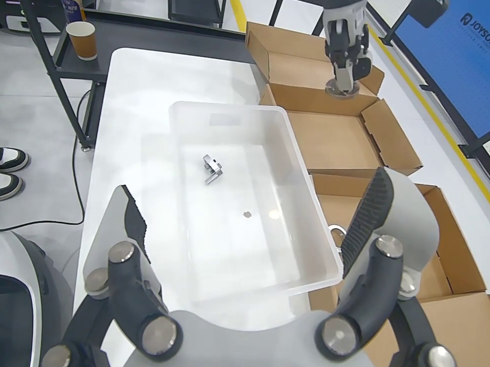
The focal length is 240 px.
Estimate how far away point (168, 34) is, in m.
0.873
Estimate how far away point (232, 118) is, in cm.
42.9
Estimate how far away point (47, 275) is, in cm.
58.9
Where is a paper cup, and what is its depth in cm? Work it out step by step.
Location: (80, 31)
Edges: (80, 21), (83, 60)
Size in the image = sqrt((83 - 80)^2 + (60 - 21)^2) = 39 px
Physical size: about 10.9 cm
Depth = focal length * physical size / size in the image = 240 * 10.9 / 39 = 67.1 cm
